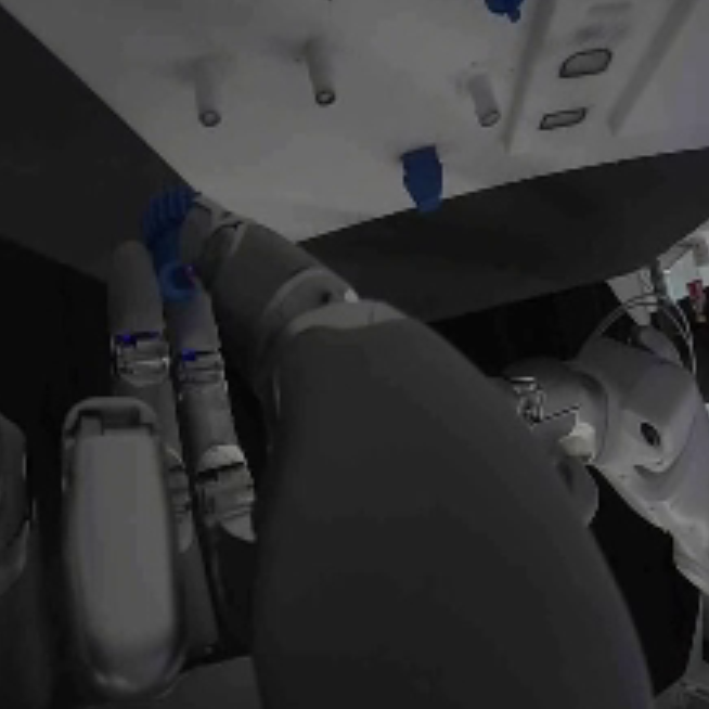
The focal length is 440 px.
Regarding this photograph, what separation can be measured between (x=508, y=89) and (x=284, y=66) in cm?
10.2

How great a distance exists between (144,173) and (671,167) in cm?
36.3

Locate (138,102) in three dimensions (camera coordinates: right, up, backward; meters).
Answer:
(-0.077, 0.076, -0.140)

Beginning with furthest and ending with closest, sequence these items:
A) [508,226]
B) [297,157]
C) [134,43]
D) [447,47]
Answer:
1. [508,226]
2. [297,157]
3. [447,47]
4. [134,43]

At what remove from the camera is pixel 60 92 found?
0.122 metres

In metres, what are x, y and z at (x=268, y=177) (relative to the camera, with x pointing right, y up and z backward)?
(-0.042, 0.072, -0.212)

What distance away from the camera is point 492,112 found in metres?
0.176

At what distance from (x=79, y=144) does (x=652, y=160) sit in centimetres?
35.5

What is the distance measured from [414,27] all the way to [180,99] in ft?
0.290

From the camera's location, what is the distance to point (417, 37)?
0.489ft

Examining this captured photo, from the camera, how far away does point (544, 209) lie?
333mm

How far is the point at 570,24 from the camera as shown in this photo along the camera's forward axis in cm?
14.1

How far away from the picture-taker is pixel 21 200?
0.162 m

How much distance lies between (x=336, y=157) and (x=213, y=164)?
0.061m

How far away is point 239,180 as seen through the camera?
0.679 ft

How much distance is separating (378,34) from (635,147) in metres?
0.206

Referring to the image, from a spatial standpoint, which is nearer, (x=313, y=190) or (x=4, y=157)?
(x=4, y=157)

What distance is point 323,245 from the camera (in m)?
0.307

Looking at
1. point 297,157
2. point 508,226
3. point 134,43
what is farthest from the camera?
point 508,226

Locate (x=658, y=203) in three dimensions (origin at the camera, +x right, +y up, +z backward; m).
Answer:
(0.287, 0.116, -0.356)

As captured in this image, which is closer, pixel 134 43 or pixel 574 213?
pixel 134 43

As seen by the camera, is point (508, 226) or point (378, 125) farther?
point (508, 226)

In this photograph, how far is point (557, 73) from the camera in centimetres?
16.8
